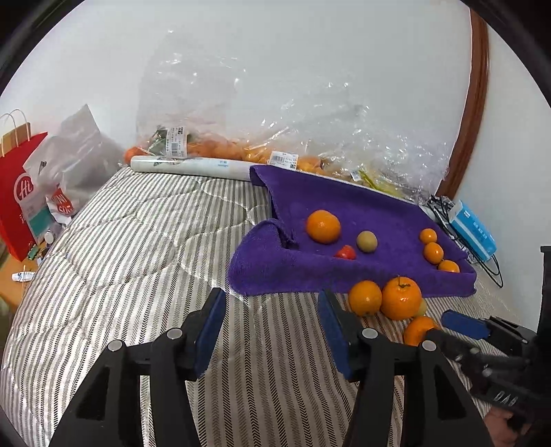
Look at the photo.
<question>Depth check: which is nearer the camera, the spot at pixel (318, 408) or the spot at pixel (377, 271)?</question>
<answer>the spot at pixel (318, 408)</answer>
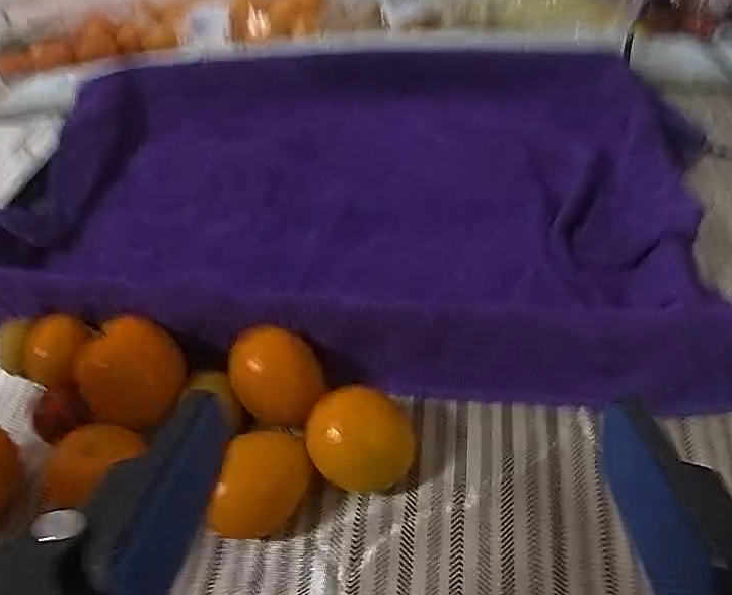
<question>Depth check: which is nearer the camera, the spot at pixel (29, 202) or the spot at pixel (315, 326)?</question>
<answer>the spot at pixel (315, 326)</answer>
